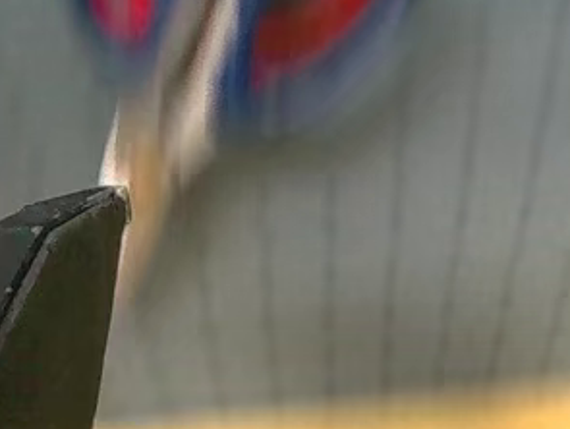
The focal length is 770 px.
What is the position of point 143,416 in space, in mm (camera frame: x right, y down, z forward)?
(-62, 89, 349)

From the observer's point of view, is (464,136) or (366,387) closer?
(464,136)

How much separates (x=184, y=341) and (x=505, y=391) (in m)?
0.146

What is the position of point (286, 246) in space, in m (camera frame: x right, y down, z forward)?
(0.001, 0.011, 0.282)

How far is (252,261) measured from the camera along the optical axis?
287 millimetres

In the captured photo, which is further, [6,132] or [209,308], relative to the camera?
[209,308]

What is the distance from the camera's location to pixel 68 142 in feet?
0.802

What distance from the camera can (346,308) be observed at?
1.004 feet

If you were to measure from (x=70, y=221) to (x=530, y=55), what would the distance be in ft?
0.600

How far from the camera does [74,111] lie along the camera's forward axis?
0.236 m

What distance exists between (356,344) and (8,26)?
0.185 m

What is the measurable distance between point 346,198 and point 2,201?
0.385 ft

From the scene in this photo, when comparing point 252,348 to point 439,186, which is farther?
point 252,348

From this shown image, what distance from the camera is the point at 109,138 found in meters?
0.242

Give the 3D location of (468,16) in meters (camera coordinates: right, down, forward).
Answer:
(0.055, -0.059, 0.221)

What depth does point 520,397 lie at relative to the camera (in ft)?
1.144

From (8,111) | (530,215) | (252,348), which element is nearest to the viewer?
(8,111)

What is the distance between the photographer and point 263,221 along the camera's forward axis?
27.3cm

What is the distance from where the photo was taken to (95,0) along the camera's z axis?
203mm

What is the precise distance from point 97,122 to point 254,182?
0.056 m

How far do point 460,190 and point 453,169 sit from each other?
0.011 meters

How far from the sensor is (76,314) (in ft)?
0.286

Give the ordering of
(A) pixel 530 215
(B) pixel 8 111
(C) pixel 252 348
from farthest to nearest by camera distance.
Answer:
(C) pixel 252 348 > (A) pixel 530 215 > (B) pixel 8 111
